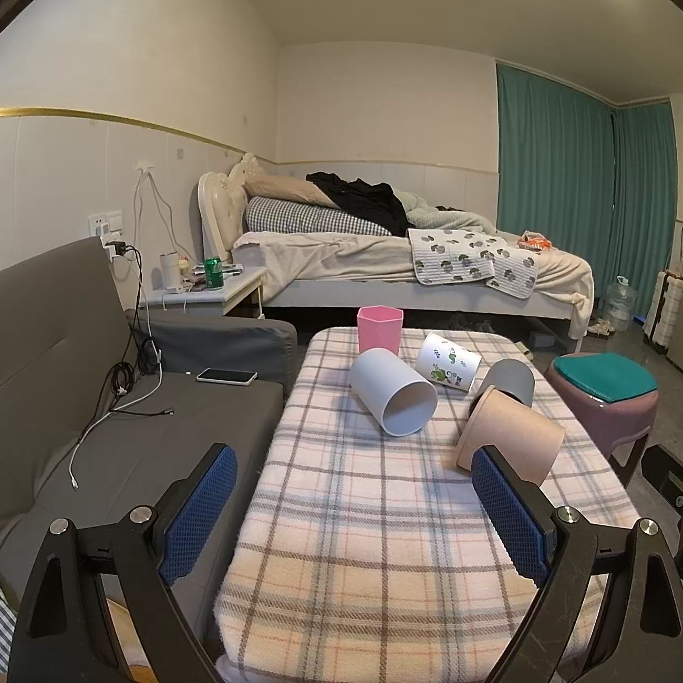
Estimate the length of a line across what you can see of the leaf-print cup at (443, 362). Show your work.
Real span ≈ 8.4 cm
Edge pixels: (419, 350), (475, 377)
Apparent span = √((475 - 419)² + (377 - 350)²) = 62 px
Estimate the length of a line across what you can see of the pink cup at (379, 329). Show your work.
Real span ≈ 5.9 cm
Edge pixels: (357, 328), (401, 330)
Apparent span = √((401 - 357)² + (330 - 328)²) = 44 px
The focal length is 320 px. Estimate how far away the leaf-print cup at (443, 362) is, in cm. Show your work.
Depth = focal length · real span / apparent span = 320 · 8.4 / 62 = 43.4 cm
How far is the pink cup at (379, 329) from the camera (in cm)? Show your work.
Depth = focal length · real span / apparent span = 320 · 5.9 / 44 = 42.9 cm
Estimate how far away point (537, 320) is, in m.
1.936
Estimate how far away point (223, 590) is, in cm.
18.1
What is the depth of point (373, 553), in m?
0.220
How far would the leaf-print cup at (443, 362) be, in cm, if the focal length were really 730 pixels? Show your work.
Depth = focal length · real span / apparent span = 730 · 8.4 / 62 = 98.9 cm
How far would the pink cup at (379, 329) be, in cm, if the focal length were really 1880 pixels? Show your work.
Depth = focal length · real span / apparent span = 1880 · 5.9 / 44 = 252.1 cm
